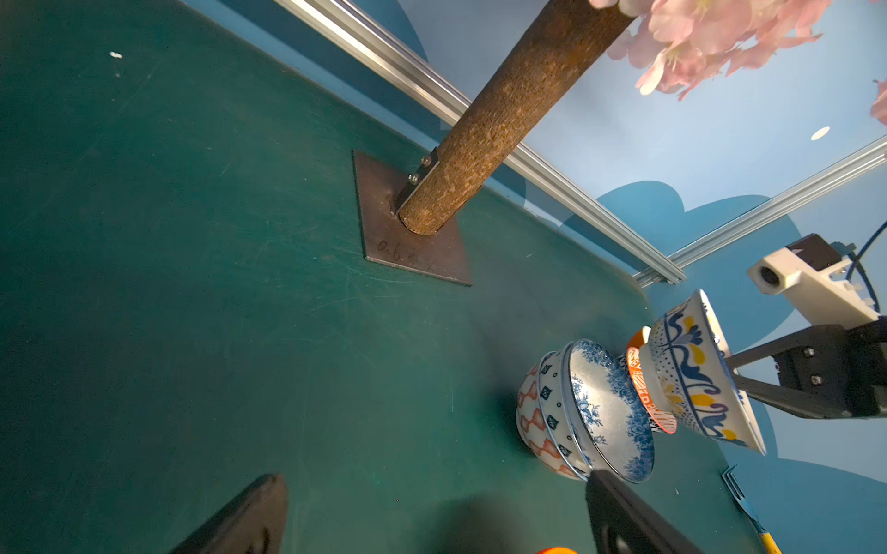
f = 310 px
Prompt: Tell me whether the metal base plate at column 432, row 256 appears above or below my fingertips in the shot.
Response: Above.

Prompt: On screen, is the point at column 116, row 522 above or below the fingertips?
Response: Below.

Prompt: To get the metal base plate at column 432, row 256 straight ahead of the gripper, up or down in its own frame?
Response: Down.

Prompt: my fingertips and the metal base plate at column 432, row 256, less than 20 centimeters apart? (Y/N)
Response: N.

